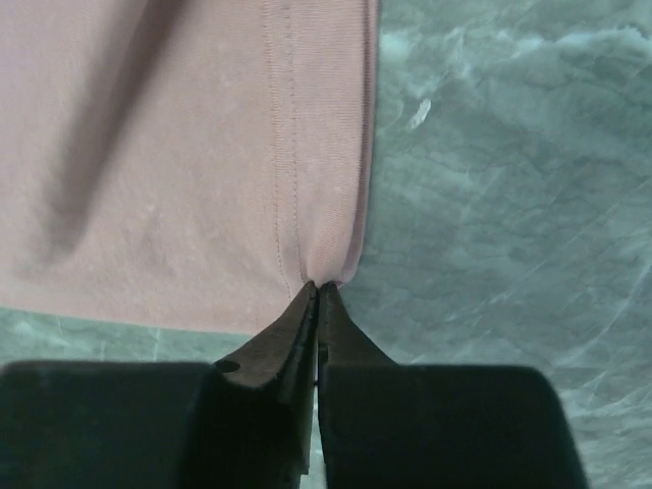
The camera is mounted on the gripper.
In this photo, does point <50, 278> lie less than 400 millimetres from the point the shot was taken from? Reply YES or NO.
YES.
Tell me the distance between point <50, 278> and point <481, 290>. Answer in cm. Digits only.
16.5
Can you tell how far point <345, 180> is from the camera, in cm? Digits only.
12.7
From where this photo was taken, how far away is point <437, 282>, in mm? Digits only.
148
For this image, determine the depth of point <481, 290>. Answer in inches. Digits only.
5.9
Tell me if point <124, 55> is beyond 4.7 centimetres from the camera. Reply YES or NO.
YES.
